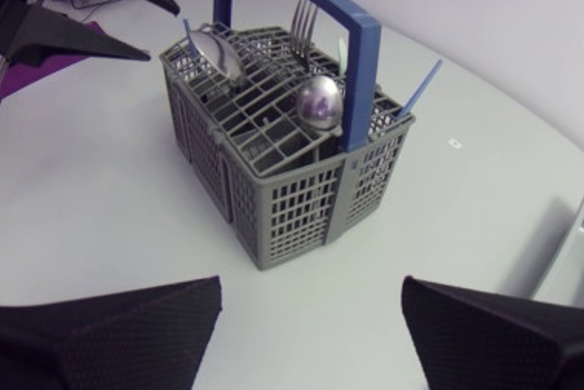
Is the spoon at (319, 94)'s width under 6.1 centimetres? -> yes
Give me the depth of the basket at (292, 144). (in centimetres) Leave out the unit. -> 22.2
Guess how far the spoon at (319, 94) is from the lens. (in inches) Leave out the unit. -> 8.1
